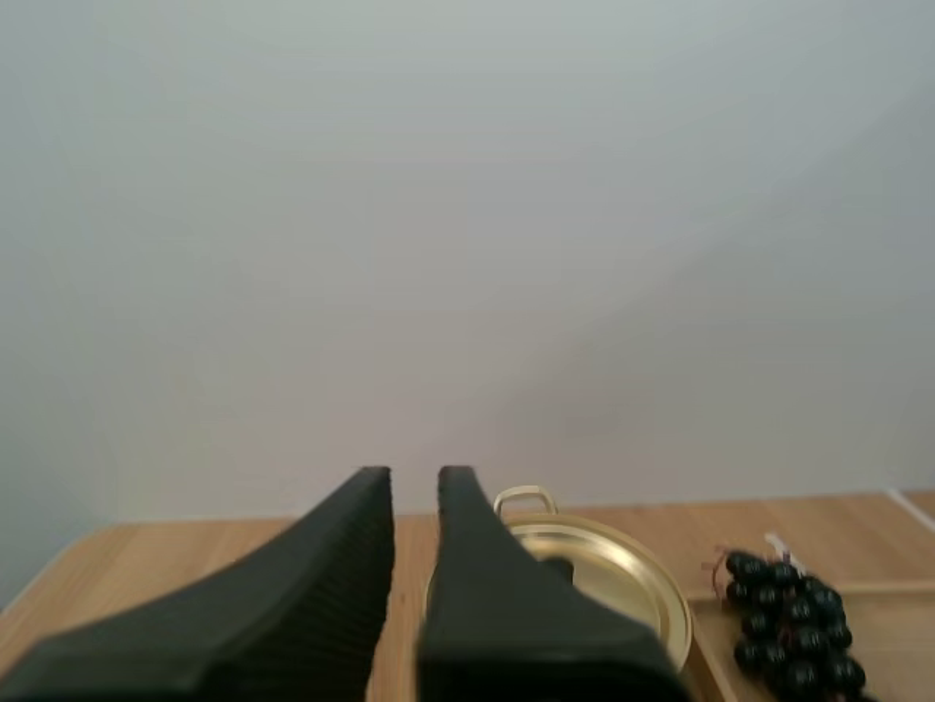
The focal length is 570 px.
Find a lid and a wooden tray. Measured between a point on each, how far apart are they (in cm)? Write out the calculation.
Lid: at (615, 569), depth ≈ 39.8 cm
Wooden tray: at (891, 614), depth ≈ 43.2 cm
Difference across the image ≈ 22.6 cm
Depth difference = 43.2 − 39.8 = 3.4 cm
Straight-line distance = √(difference across the image² + depth difference²) = √(22.6² + 3.4²) = 22.9 cm
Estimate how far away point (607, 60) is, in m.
0.436
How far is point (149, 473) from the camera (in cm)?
54.9
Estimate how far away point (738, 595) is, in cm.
41.5
